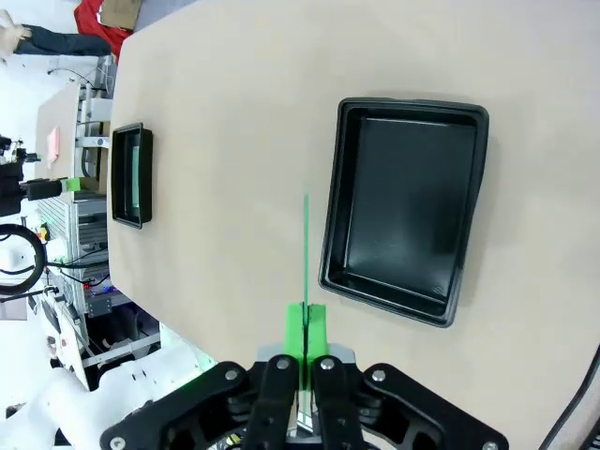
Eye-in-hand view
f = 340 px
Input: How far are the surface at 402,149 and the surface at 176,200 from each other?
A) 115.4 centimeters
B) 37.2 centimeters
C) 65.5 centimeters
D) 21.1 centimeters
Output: B
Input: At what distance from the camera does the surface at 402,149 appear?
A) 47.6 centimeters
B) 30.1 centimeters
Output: B
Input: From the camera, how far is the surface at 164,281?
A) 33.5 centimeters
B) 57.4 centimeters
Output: B
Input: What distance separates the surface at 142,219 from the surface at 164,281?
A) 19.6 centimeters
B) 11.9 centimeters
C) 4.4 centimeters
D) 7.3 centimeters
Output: B
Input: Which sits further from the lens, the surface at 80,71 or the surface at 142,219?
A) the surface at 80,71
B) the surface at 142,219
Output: A
